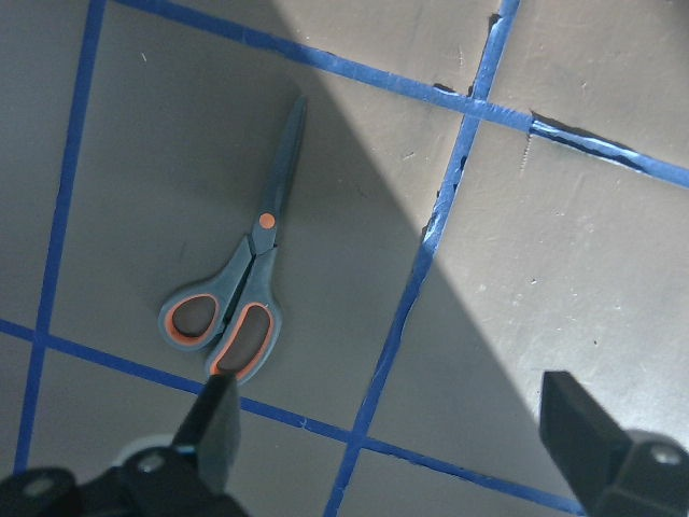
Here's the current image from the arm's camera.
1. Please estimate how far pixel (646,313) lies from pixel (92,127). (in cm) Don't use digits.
Thirty-seven centimetres
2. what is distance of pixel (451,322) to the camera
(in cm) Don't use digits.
Thirty-three centimetres
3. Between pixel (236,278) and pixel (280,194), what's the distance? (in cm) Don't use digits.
Six centimetres
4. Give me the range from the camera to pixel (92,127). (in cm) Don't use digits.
Thirty-two centimetres
